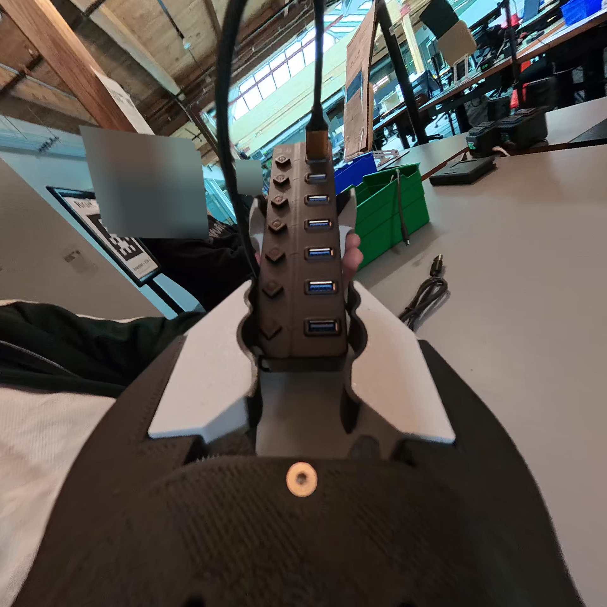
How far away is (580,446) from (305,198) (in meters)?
0.214

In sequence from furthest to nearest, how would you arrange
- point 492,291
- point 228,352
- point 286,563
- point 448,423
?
1. point 492,291
2. point 228,352
3. point 448,423
4. point 286,563

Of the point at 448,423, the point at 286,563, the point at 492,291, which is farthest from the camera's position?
the point at 492,291

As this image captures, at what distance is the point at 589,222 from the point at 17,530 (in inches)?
23.28

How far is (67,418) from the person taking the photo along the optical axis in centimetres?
28.0

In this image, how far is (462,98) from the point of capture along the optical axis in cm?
212.8

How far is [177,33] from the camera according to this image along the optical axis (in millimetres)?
3882

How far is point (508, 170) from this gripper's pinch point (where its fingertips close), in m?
0.517

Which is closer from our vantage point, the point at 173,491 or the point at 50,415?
the point at 173,491

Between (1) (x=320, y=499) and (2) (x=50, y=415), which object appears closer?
(1) (x=320, y=499)

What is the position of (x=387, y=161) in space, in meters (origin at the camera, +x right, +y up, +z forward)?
(0.374, 0.630, 1.130)

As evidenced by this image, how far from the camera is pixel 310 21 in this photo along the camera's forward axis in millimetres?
4784

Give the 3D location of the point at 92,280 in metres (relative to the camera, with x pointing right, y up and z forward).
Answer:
(-3.016, 0.333, 3.645)

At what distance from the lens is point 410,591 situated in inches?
1.48

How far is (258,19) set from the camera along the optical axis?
4752mm

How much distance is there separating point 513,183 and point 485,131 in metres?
0.211

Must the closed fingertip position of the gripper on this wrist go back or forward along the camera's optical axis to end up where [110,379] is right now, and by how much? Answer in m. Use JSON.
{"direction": "forward", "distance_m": 0.208}

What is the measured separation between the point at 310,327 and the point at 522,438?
159mm

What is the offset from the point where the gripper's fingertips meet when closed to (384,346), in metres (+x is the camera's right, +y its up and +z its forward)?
(0.028, -0.029, -0.065)

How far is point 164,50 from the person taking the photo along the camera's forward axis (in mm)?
4028

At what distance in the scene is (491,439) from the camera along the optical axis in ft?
0.199

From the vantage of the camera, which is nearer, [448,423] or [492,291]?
[448,423]

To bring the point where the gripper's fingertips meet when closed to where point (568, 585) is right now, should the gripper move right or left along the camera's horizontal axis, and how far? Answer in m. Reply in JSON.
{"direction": "right", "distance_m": 0.043}

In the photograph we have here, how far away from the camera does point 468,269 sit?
0.309 meters

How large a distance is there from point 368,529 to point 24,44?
4.847 m

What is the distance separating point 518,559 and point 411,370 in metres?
0.042

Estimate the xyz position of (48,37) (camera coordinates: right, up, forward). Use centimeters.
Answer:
(-131.1, 136.8, 131.1)
